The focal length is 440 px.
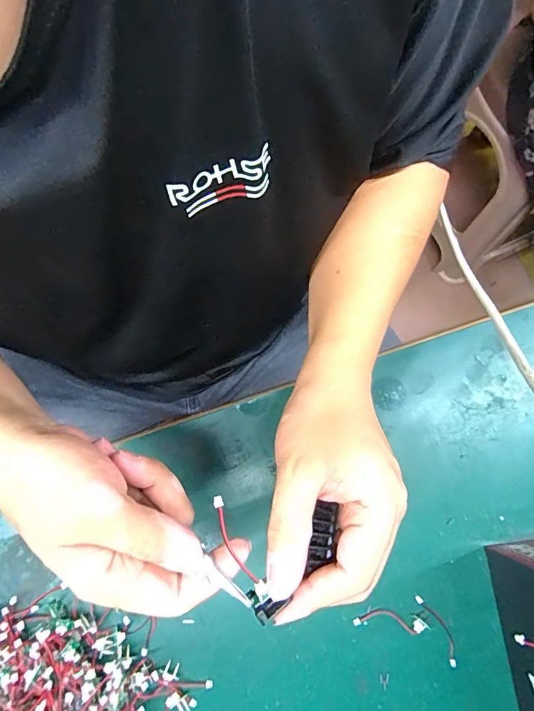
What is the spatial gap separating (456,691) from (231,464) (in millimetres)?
239

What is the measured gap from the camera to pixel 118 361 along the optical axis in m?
0.376

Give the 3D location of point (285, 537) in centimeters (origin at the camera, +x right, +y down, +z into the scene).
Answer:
(1.0, 9.6, 23.2)

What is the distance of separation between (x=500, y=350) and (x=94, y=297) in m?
0.337

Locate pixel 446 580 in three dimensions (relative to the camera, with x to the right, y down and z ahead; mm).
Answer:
(142, 178, 350)

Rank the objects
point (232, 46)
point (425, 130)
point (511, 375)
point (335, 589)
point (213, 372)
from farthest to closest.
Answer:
point (213, 372), point (511, 375), point (425, 130), point (335, 589), point (232, 46)

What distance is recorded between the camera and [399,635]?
0.341 m

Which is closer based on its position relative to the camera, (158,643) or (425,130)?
(425,130)

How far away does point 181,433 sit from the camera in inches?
15.16

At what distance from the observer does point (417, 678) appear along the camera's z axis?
334mm

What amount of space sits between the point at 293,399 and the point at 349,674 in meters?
0.233

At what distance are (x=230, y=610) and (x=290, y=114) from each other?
0.353 metres

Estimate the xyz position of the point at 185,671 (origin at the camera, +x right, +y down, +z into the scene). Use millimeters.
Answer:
(-62, 242, 338)

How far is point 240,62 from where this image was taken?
0.181 m

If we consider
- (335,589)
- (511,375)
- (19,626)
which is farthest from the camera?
(511,375)

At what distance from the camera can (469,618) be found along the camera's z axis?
0.344 meters

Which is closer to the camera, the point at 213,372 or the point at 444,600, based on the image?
the point at 444,600

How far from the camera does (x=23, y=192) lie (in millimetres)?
181

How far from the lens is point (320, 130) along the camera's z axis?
0.761 ft

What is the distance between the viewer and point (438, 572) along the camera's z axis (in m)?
0.351

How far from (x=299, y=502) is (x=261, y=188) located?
0.169 metres

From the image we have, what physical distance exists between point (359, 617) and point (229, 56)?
0.376 m
